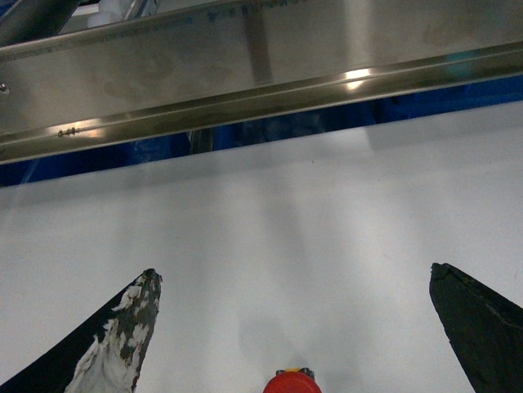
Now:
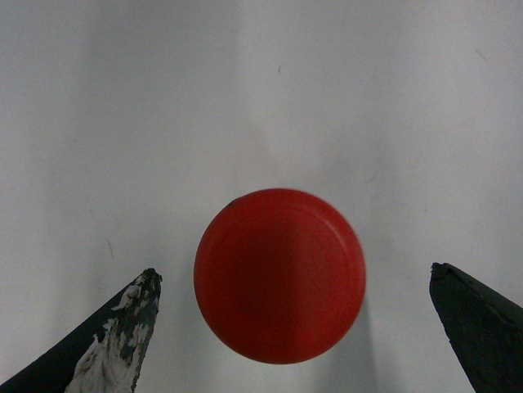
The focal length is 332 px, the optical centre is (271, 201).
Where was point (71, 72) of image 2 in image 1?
[177, 305]
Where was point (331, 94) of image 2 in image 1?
[314, 296]
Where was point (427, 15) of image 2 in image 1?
[355, 243]
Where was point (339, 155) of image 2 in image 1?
[324, 330]
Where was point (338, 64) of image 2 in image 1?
[315, 278]
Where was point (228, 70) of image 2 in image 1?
[258, 291]
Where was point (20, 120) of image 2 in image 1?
[153, 337]
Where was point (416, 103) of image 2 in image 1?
[360, 293]
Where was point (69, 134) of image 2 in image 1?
[179, 341]
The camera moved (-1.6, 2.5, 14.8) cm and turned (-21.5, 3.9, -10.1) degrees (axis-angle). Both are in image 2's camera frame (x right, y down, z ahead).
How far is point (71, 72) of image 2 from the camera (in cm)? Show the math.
In image 1: (177, 305)
Lens distortion: small
Without the rotation = (177, 305) rotated by (21.5, -3.9, 10.1) degrees = (150, 159)
Shift in y = 159 - 72 = 87 px
Pixels from centre = 159 - 201 = -42 px
Depth = (focal length * move down - pixels from centre * move ahead) / shift = (332 * 2.5 - (-42) * 14.8) / 87 = (830 - (-621.6)) / 87 = 1451.6 / 87 = 16.7 cm
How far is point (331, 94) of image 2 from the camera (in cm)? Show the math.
In image 1: (314, 296)
Lens distortion: small
Without the rotation = (314, 296) rotated by (21.5, -3.9, 10.1) degrees = (284, 173)
Shift in y = 173 - 94 = 79 px
Pixels from centre = 173 - 201 = -28 px
Depth = (focal length * move down - pixels from centre * move ahead) / shift = (332 * 2.5 - (-28) * 14.8) / 79 = (830 - (-414.4)) / 79 = 1244.4 / 79 = 15.8 cm
